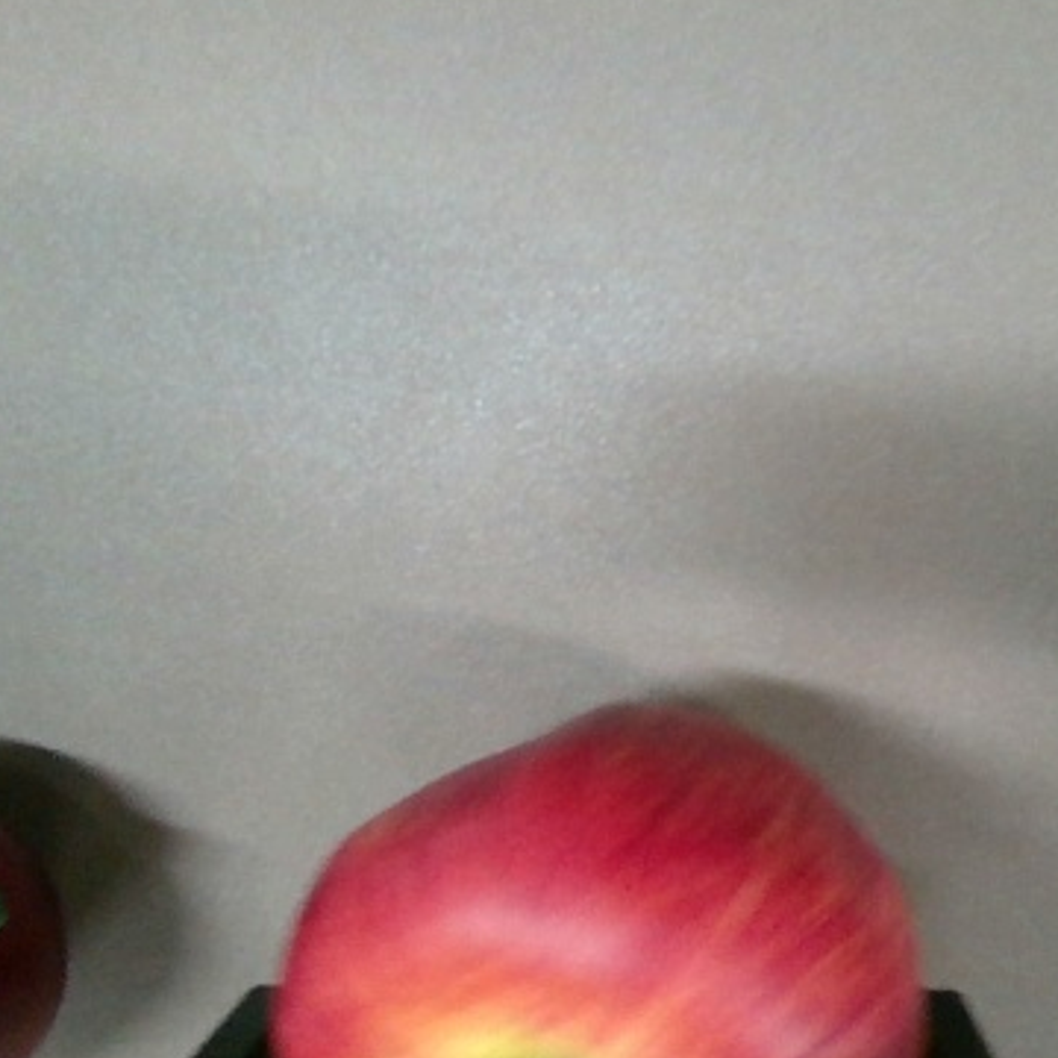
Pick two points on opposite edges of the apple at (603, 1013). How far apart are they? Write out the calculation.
Real size ≈ 7.0 cm
Opposite edges: (274, 1013), (921, 1013)
Size in the image = 921 − 274 = 647 px
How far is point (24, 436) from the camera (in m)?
0.180
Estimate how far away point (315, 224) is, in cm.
16.7
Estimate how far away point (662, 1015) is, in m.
0.109
